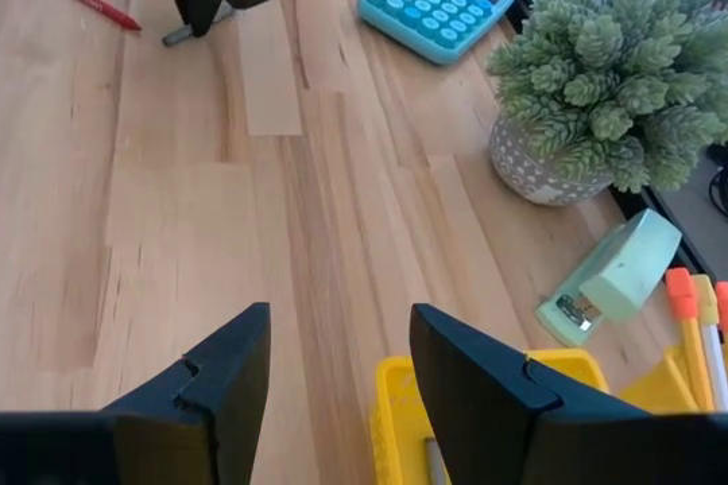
Input: Which way should the gripper drift, left or right, to steer clear of the pale green stapler?
Output: left
Input: Suppose the pale green stapler gets carried past the red crayon to its far side. Would it go right or left across the image?
Output: left
Input: If the red crayon gets towed away from the middle of the image, which side goes first, left or right?
Output: left
Input: If the red crayon and the pale green stapler were towed in a line straight toward the camera, would the pale green stapler be in front?
Output: yes
Input: If the red crayon and the pale green stapler swapped places, would the red crayon end up farther from the camera than it is now?
Output: no
